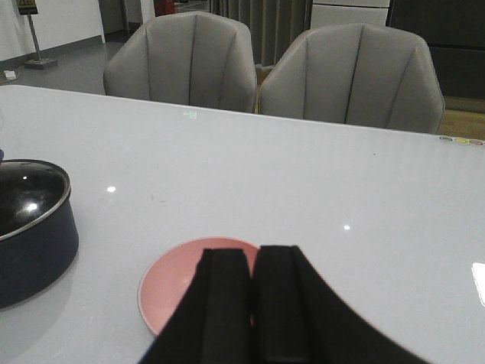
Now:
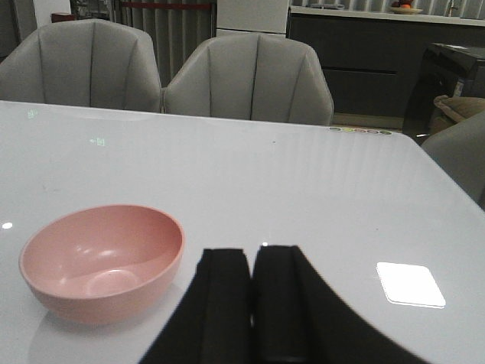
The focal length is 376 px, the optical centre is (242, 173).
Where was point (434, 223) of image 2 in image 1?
out of view
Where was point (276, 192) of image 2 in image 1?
[376, 219]
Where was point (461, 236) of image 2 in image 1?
out of view
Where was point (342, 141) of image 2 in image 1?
[454, 156]
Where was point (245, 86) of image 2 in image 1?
[343, 80]
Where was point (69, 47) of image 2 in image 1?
[172, 41]
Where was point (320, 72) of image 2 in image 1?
[430, 67]
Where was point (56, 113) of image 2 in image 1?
[160, 112]
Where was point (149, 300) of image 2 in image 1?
hidden
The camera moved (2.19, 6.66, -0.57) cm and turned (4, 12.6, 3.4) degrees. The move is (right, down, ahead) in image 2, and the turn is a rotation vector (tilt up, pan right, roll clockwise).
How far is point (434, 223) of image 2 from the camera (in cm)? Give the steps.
Match in image 1: out of view, so can't triangulate
Depth: about 51.4 cm
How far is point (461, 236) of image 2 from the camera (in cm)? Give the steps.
Match in image 1: out of view, so can't triangulate
Depth: about 49.0 cm
